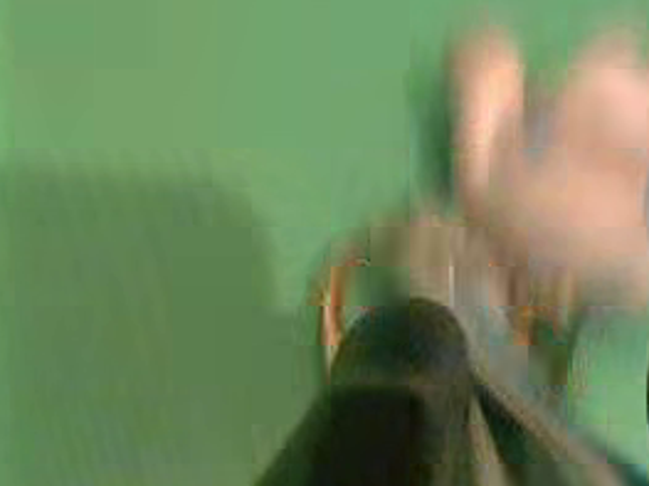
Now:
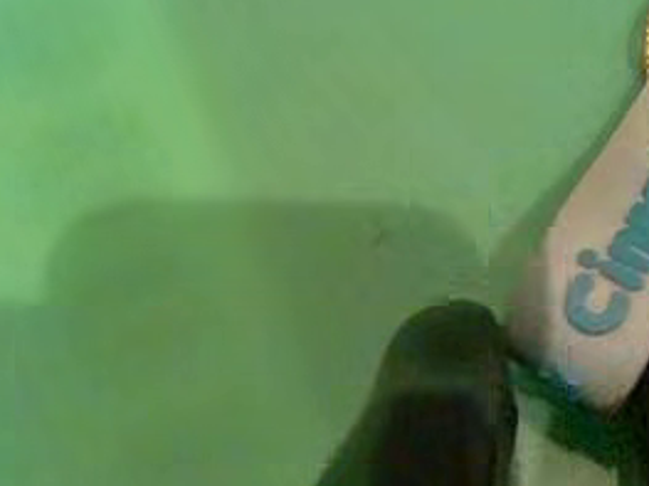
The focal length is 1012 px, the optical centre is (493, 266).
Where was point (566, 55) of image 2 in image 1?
hidden
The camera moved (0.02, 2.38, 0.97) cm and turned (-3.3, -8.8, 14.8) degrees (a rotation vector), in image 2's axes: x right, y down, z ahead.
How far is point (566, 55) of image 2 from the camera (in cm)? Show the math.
In image 1: hidden, so can't triangulate
Depth ~ 11.9 cm
